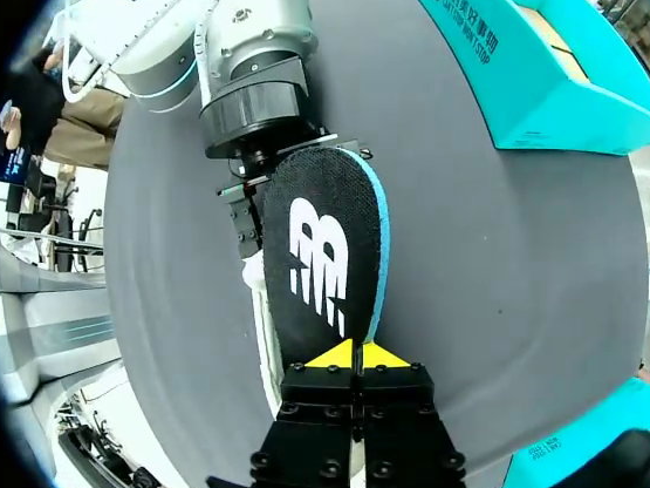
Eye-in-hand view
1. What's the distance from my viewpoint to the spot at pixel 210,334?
around 26.7 centimetres
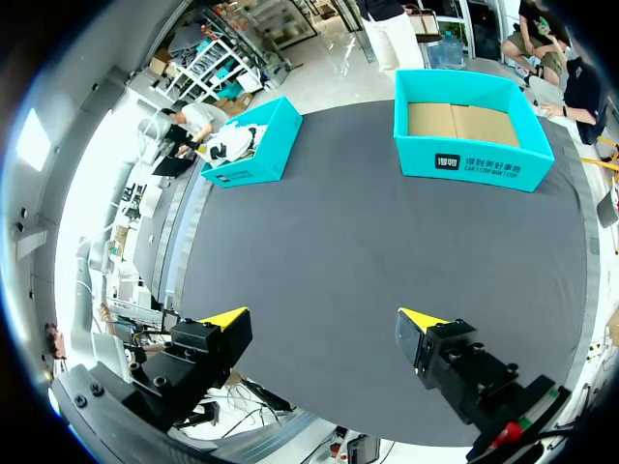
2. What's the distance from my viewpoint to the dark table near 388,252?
around 43.5 centimetres
